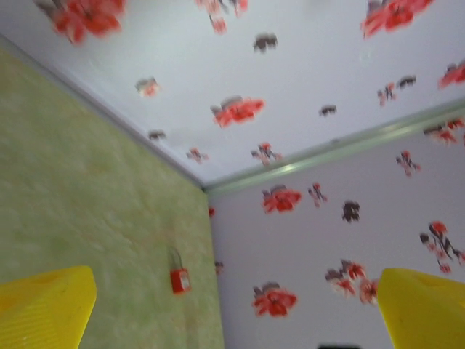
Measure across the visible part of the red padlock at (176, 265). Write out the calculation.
Real span ≈ 9.8 cm
Edges: (173, 247), (182, 292)
Span in the image = √((182 − 173)² + (292 − 247)²) = 46 px
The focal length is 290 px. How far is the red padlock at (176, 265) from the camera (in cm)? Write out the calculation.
Distance = focal length × real span ÷ span in the image = 290 × 9.8 ÷ 46 = 61.8 cm
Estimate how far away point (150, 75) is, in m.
0.516
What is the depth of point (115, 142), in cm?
54.9
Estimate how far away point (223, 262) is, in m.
0.836
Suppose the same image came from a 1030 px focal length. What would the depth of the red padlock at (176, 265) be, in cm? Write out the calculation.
Distance = focal length × real span ÷ span in the image = 1030 × 9.8 ÷ 46 = 219.4 cm
